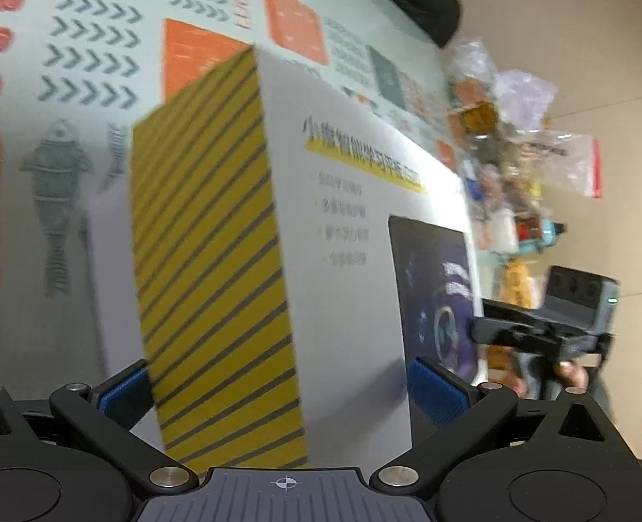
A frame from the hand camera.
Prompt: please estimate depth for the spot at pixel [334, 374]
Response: 11.2 cm.

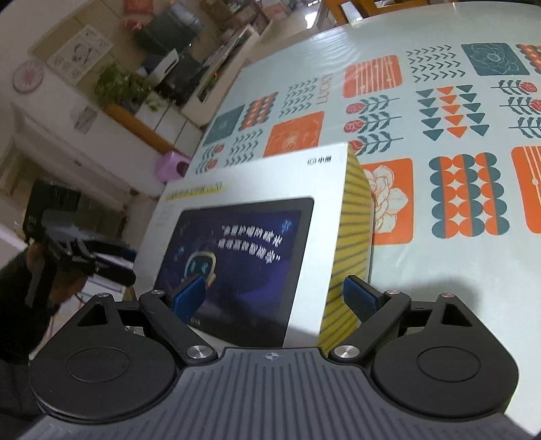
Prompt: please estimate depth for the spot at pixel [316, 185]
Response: 16.1 cm.

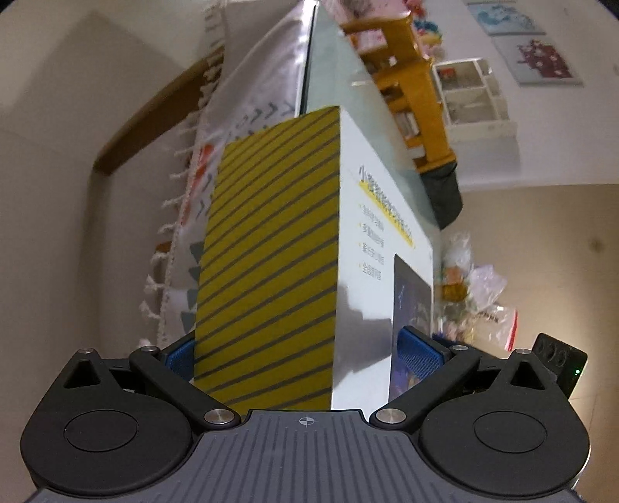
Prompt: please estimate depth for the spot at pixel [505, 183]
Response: 123.3 cm.

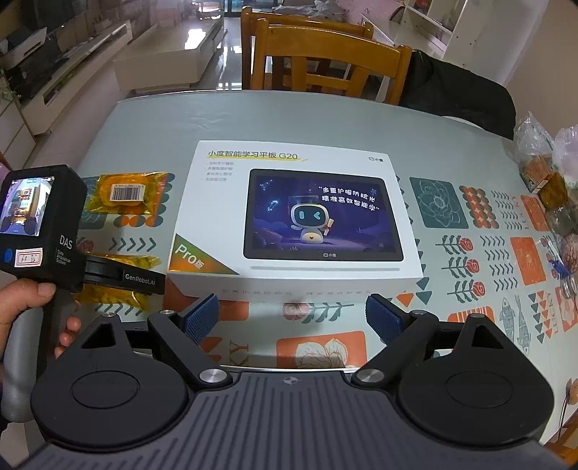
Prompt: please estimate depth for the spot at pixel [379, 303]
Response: 11.3 cm.

